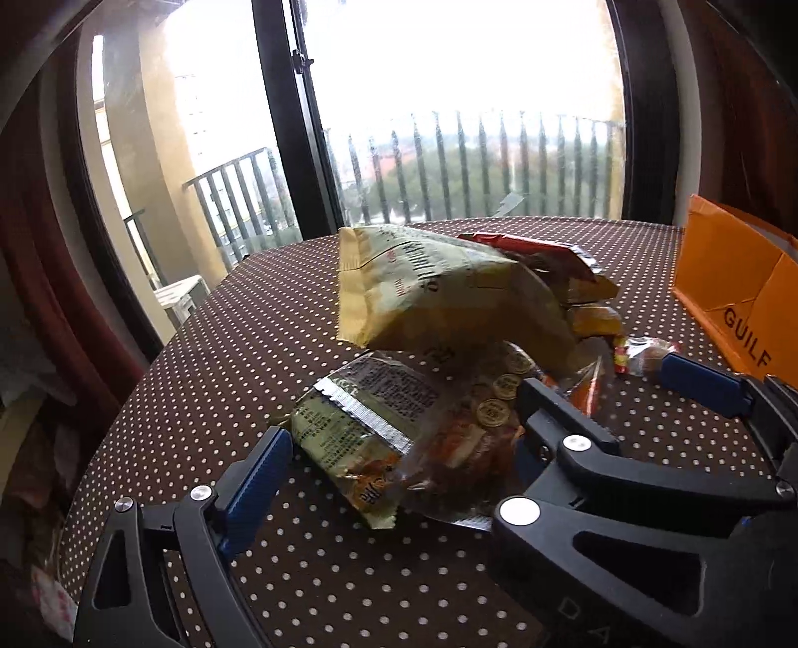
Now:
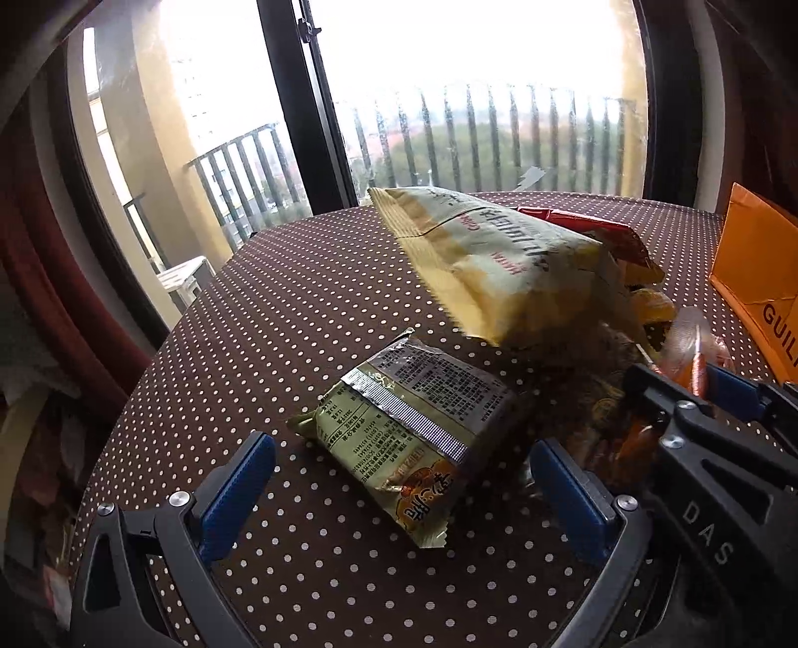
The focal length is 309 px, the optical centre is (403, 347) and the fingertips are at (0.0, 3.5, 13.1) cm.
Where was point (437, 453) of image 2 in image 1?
[389, 448]
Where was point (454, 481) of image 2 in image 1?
[403, 471]
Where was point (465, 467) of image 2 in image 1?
[412, 460]
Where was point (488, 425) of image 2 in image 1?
[433, 426]
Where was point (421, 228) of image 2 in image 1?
[360, 262]
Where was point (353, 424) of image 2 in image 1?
[321, 424]
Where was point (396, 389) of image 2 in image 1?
[359, 394]
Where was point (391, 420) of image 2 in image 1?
[353, 420]
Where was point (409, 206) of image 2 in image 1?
[363, 242]
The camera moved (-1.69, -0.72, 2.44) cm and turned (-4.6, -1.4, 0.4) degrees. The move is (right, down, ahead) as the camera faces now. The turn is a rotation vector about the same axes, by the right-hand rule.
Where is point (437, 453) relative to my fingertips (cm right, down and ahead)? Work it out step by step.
Same point in image 1: (389, 448)
Lens distortion: small
Corrected for the turn = (389, 448) rotated by (4.6, 1.4, -0.4) degrees = (397, 421)
Disparity in x = 397 − 437 = -40 px
Pixels from centre = 397 − 403 = -6 px
Depth = (focal length × move right − pixels from centre × move ahead) ÷ disparity = (309 × (-1.69) − (-6) × 2.44) ÷ (-40) = (-522.21 − (-14.64)) ÷ (-40) = -507.57 ÷ (-40) = 12.7 cm
Right of the camera ≈ 1.5 cm
Down from the camera ≈ 4.6 cm
From the fingertips = (right, down, depth) − fingertips = (1.5, 4.6, 12.7) − (0.0, 3.5, 13.1) = (1.5, 1.1, -0.4) cm
Between the fingers? yes
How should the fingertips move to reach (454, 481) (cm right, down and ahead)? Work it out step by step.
Same point in image 1: (403, 471)
Lens distortion: too large to triangulate
Depth ≈ 11.5 cm
Right of the camera ≈ 2.0 cm
Down from the camera ≈ 5.4 cm
From the fingertips = (right, down, depth) − fingertips = (2.0, 5.4, 11.5) − (0.0, 3.5, 13.1) = (2.0, 1.9, -1.6) cm
Between the fingers? maybe
